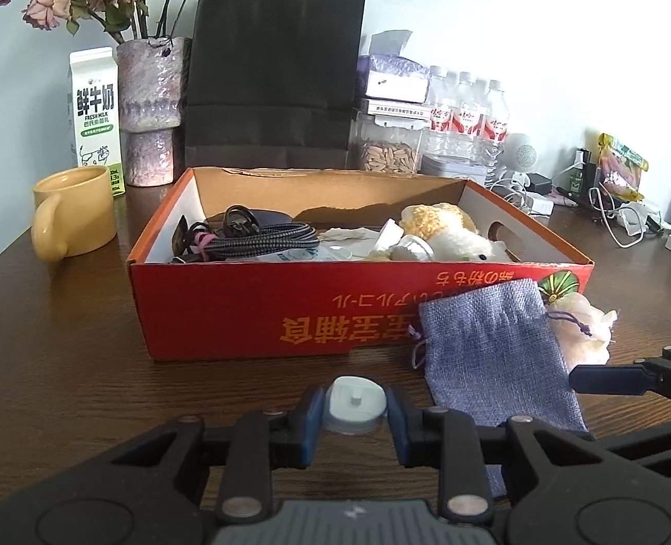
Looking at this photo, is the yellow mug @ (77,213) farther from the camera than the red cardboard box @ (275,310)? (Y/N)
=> Y
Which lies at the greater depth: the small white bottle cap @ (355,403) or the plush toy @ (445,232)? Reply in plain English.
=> In this photo, of the small white bottle cap @ (355,403) and the plush toy @ (445,232), the more distant one is the plush toy.
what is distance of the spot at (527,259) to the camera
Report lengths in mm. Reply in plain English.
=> The spot at (527,259) lies at roughly 338 mm from the camera.
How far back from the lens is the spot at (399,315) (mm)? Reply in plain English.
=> From where the picture was taken, the spot at (399,315) is about 243 mm away.
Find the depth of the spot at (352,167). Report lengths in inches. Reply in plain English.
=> The estimated depth of the spot at (352,167) from the camera is 24.8 in.
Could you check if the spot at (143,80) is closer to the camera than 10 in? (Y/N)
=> N
